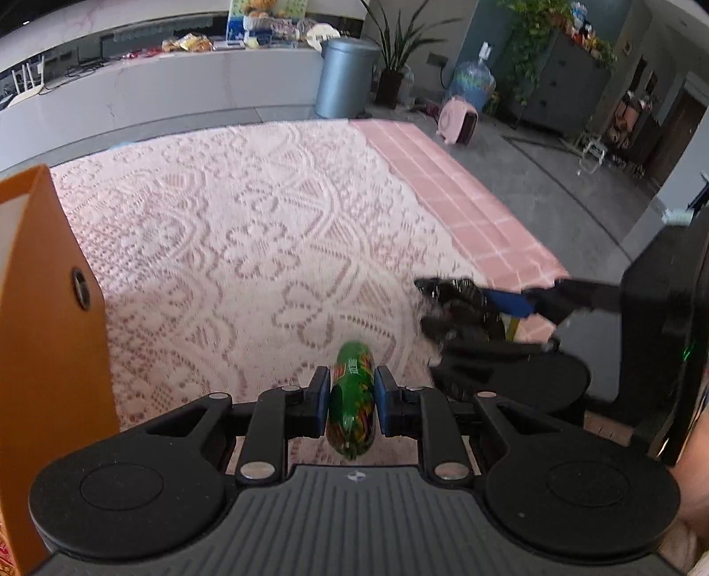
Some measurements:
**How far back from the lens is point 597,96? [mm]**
2140

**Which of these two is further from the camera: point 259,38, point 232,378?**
point 259,38

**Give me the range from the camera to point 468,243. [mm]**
314

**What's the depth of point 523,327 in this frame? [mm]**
264

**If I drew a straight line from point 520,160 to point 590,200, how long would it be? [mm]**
574

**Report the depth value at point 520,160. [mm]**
1689

